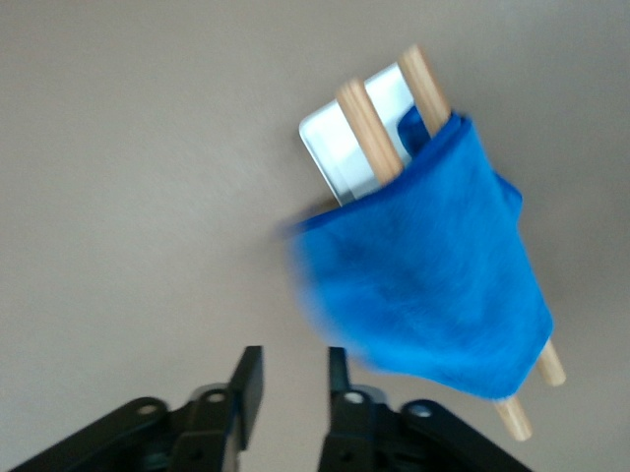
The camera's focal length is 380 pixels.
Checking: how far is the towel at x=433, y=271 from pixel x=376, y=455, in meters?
0.11 meters
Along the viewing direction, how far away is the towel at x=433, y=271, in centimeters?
20 centimeters
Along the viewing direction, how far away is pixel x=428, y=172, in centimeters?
19 centimeters
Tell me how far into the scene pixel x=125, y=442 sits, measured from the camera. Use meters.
0.10 meters
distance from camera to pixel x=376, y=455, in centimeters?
11 centimeters
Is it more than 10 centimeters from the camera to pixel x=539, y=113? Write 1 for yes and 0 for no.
1
